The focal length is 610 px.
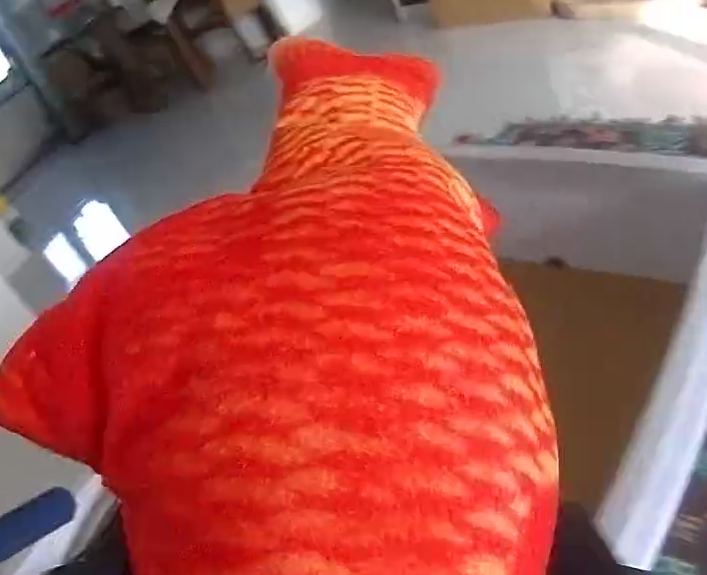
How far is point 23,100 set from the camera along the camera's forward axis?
4.553m

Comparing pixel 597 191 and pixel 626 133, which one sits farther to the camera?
pixel 626 133

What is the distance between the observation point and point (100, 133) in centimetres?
455.7

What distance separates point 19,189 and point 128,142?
1.312m

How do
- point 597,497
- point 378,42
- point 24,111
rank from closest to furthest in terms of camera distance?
point 597,497, point 378,42, point 24,111

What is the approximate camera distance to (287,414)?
0.273 ft

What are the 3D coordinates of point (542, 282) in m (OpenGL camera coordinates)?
(0.142, 0.005, -0.442)

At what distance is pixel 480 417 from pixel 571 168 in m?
0.326

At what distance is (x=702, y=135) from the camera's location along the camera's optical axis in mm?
517

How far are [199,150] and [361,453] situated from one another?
321.3cm

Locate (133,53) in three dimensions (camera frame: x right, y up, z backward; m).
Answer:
(-1.640, 1.795, -4.140)

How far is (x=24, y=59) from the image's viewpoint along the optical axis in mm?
4548

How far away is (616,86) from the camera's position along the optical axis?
183.0 centimetres

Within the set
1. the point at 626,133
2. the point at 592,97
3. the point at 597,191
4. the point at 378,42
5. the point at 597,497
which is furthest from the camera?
the point at 378,42

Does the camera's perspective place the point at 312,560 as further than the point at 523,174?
No

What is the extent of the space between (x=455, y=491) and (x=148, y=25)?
15.501 ft

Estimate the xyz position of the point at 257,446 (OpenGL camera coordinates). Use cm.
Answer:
(-1.3, -2.2, -8.2)

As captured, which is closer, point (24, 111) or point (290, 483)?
point (290, 483)

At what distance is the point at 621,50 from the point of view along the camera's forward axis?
79.44 inches

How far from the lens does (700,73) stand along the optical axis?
5.541 feet

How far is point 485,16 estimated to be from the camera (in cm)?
269.4

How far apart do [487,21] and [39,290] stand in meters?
2.508

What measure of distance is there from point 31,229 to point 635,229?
3.817 m
